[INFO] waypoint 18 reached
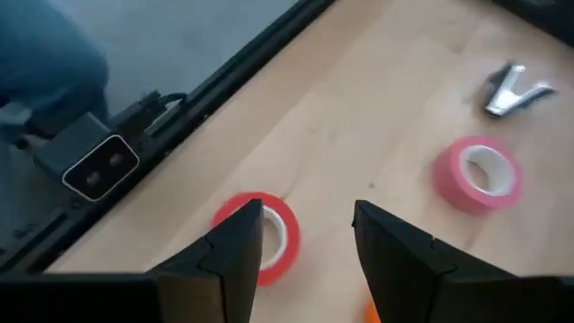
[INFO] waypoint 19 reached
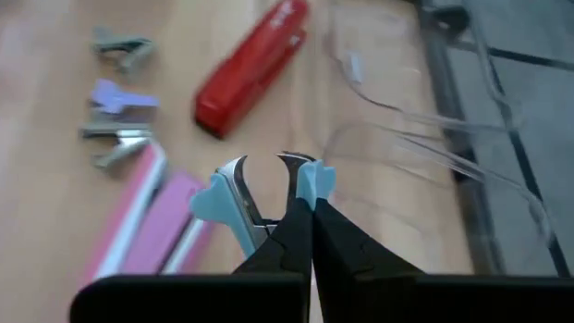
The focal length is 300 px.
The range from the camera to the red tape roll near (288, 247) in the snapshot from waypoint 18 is 20.1 centimeters.
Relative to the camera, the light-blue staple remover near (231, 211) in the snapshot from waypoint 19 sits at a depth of 12.5 centimeters.
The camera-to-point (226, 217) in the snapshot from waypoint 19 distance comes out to 12.6 centimeters.
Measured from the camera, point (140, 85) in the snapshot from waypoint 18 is 26.3 centimeters away.
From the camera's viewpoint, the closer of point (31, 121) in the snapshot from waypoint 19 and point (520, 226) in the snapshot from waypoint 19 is point (31, 121) in the snapshot from waypoint 19.
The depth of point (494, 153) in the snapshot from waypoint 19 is 36.5 centimeters.
